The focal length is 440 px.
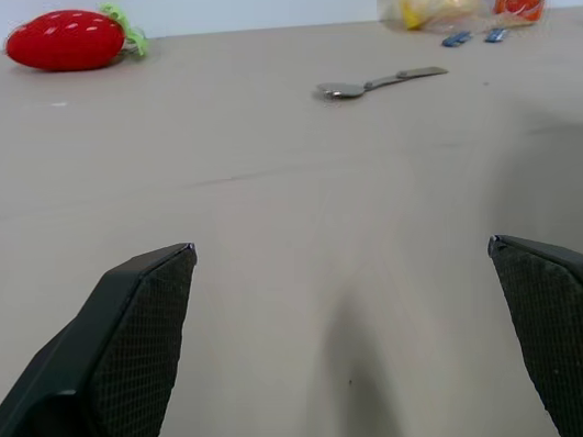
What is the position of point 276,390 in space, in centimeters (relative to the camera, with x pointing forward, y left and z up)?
(14.3, 0.5, -5.7)

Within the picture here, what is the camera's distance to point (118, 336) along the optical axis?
0.064m

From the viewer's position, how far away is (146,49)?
19.18 inches

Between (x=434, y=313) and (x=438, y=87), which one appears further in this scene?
(x=438, y=87)

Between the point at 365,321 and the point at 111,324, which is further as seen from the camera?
the point at 365,321

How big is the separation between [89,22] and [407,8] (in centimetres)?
37.0

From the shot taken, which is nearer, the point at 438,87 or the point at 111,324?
the point at 111,324

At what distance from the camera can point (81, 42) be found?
1.423 ft

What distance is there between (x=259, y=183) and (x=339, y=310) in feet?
0.353

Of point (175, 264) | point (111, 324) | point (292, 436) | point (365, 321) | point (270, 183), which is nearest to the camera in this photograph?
point (111, 324)

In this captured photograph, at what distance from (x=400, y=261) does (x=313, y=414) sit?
0.274 feet

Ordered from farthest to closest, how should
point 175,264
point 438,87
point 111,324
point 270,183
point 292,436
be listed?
point 438,87 > point 270,183 > point 292,436 > point 175,264 > point 111,324

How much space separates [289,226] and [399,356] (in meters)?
0.091

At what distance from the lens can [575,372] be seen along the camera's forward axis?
0.069 m

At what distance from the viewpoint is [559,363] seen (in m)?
0.073

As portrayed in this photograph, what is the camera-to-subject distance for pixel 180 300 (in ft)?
0.305

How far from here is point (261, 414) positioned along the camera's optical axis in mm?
135

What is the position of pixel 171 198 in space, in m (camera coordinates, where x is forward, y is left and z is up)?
(0.247, 0.067, 0.011)

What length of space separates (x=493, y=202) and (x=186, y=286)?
189 millimetres

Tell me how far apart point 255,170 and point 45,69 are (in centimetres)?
31.9

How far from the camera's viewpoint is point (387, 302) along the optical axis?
0.174m

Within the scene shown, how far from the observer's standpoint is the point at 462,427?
128 mm

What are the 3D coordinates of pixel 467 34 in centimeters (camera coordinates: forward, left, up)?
(52.6, -21.5, 22.6)
